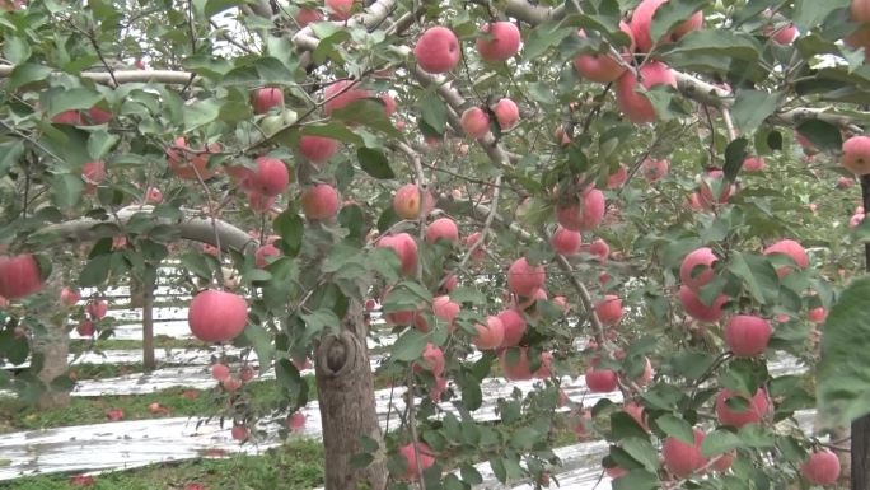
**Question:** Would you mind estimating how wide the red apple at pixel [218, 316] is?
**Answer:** 0.3 feet

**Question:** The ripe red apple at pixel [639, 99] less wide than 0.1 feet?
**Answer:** No

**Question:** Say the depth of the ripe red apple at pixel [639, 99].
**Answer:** 4.6 feet

